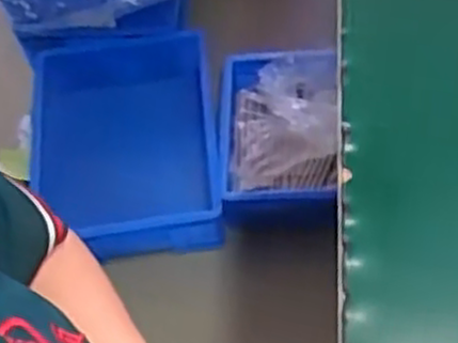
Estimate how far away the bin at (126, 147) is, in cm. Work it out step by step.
Edge pixels: (126, 38), (126, 257)
Real size ≈ 36.5 cm
Apparent size = 257 - 38 = 219 px
Focal length ≈ 800 px
Depth = focal length · real size / apparent size = 800 · 36.5 / 219 = 133.3 cm
